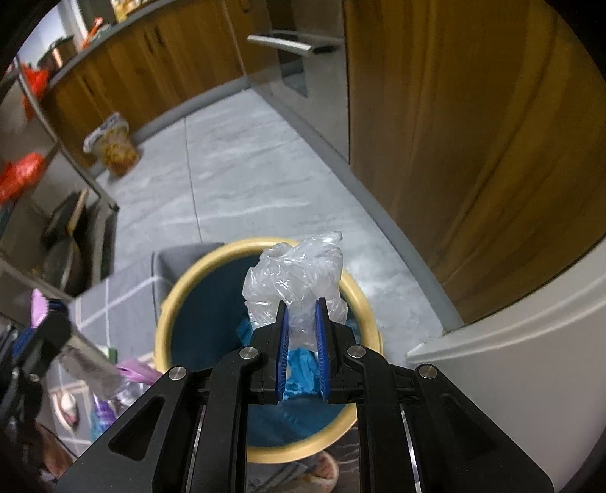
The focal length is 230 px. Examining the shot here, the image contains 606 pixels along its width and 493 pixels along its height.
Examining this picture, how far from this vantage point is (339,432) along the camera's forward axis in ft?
0.552

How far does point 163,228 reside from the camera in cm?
69.1

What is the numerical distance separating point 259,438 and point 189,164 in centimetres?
96.6

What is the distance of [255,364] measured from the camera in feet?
0.238

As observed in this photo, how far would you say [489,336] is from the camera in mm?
156

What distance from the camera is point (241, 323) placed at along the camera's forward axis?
40.0 cm

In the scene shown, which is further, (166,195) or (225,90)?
(225,90)

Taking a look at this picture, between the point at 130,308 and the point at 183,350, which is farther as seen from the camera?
the point at 130,308

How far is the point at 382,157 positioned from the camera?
0.390 meters

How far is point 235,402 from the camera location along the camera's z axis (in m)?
0.055

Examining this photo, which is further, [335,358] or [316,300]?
[316,300]

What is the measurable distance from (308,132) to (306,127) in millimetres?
15

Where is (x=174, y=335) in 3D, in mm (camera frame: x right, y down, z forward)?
(-166, 108, 252)

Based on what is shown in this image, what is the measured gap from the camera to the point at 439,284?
39.5cm

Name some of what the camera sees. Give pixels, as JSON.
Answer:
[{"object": "patterned bag", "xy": [114, 146]}, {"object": "crumpled clear plastic bag", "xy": [295, 273]}, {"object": "metal shelf rack", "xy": [100, 191]}]

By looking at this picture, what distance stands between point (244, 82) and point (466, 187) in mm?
1407

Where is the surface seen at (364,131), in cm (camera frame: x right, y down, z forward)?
(11.8, -22.8, 39.5)

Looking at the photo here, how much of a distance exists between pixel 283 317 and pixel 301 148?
2.550 ft
